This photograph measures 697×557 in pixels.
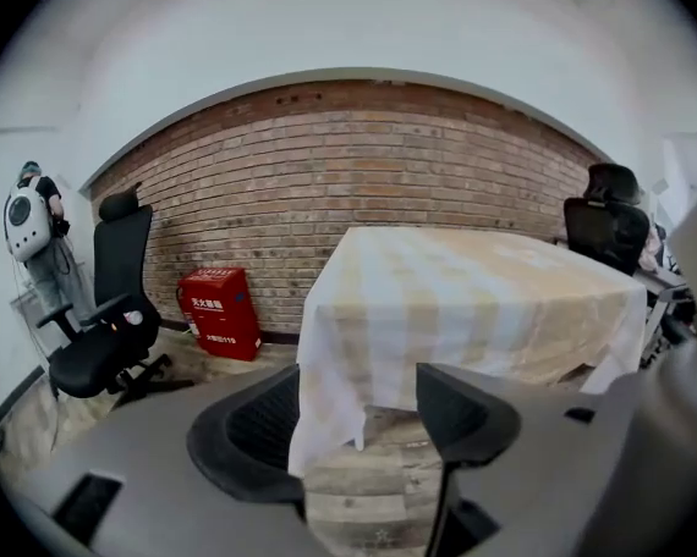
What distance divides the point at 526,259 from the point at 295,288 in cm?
101.4

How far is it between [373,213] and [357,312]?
2.520 feet

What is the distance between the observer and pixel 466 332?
174 mm

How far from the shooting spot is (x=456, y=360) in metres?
0.19

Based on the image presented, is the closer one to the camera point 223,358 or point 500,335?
point 500,335

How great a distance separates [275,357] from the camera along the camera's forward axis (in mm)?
1092

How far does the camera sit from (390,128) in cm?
69.6

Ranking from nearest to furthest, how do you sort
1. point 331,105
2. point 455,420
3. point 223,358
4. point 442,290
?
point 455,420
point 442,290
point 331,105
point 223,358

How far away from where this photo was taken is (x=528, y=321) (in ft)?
0.54

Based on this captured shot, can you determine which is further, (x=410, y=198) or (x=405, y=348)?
(x=410, y=198)

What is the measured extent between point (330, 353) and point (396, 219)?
0.80 metres

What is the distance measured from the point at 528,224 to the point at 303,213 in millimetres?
1290

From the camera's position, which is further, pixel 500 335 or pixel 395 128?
pixel 395 128

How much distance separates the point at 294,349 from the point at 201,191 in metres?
1.12

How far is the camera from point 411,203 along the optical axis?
2.696ft

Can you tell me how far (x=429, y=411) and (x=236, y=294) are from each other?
3.595 ft

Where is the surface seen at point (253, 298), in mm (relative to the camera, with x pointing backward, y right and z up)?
(-1088, -587, -126)

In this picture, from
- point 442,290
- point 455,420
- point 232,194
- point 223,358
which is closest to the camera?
point 455,420

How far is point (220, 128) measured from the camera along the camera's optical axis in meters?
0.72

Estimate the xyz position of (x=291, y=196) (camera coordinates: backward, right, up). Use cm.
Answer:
(-84.6, -28.2, 40.2)

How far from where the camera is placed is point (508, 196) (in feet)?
2.46

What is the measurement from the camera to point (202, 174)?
814 mm

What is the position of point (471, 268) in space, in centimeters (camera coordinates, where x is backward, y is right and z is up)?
(-25.9, 19.6, 1.6)
